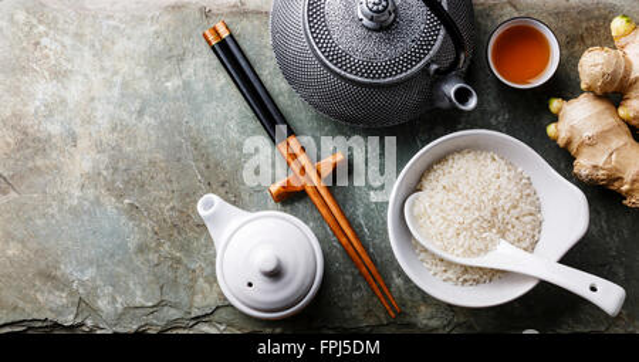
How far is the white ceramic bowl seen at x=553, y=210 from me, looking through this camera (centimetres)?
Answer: 45.5
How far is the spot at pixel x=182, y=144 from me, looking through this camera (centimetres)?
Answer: 50.2
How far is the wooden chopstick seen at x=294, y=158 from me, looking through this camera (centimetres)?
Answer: 48.0
